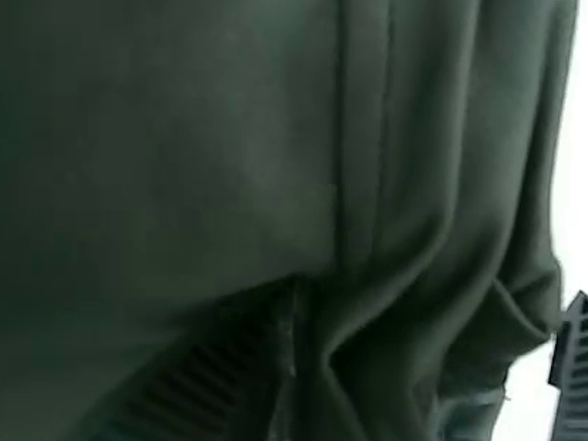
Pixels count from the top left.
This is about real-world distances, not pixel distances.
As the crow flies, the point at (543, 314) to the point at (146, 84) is 7.7 cm.
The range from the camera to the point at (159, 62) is 10.0 cm.
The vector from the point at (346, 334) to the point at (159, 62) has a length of 5.5 cm.
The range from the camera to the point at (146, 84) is 10.2 cm.
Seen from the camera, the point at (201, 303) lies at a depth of 11.9 cm.
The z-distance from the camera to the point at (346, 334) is 11.4 cm.
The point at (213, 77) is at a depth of 10.0 cm.
